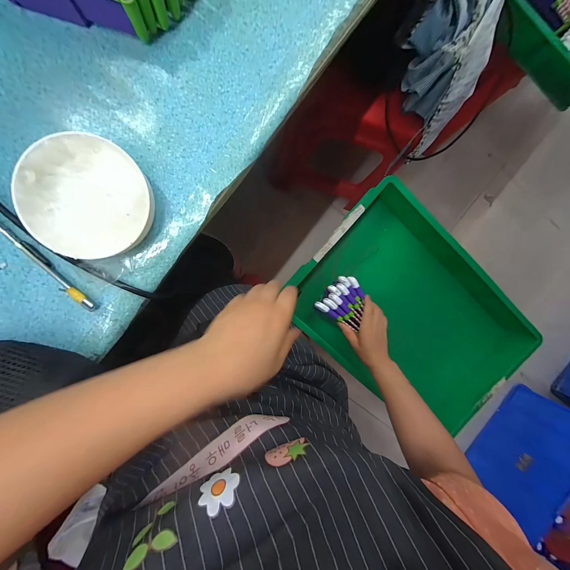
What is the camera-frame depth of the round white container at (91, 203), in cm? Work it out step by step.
Opposite edges: (10, 194), (153, 194)
Physical size across the line of sight ≈ 13.3 cm
Size in pixels = 153 - 10 = 143 px
Focal length ≈ 240 px
Distance from the camera = focal length · physical size / size in pixels = 240 · 13.3 / 143 = 22.3 cm
